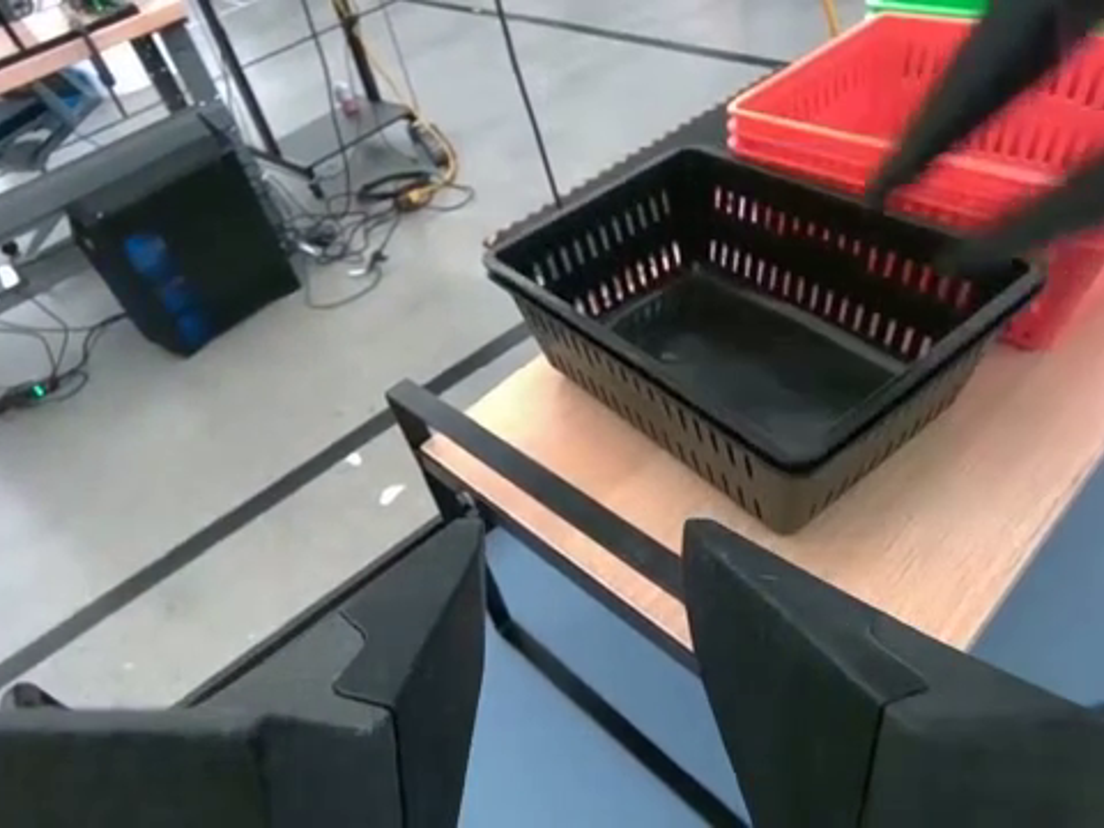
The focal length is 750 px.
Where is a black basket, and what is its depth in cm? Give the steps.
Location: (769, 346)
Endpoints: (641, 433), (823, 190)
Apparent size = √((823 - 641)² + (433 - 190)²) = 304 px
Actual size ≈ 11.2 cm
Distance from the camera = focal length · actual size / apparent size = 750 · 11.2 / 304 = 27.6 cm
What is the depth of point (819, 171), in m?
0.283
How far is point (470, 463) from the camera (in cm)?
29.7
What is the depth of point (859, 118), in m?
0.352
